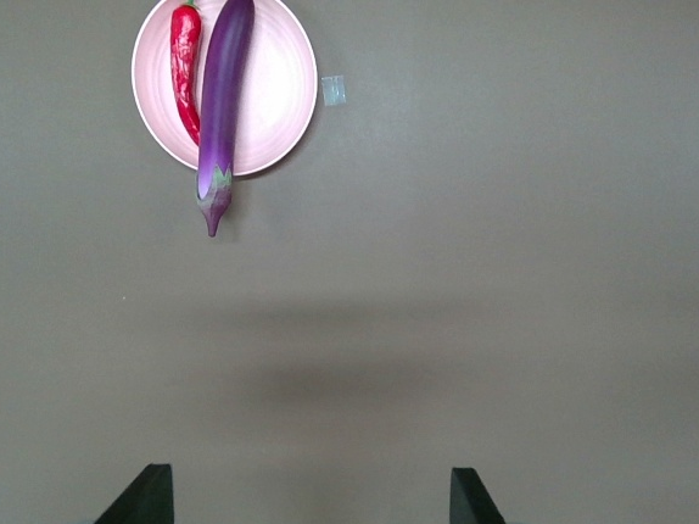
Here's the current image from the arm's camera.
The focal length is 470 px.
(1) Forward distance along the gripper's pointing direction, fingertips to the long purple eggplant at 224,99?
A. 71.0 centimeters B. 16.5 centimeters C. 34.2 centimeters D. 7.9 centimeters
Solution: C
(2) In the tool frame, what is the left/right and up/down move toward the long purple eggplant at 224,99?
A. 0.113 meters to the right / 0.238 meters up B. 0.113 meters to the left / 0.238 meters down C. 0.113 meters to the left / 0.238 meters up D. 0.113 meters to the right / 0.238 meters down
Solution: C
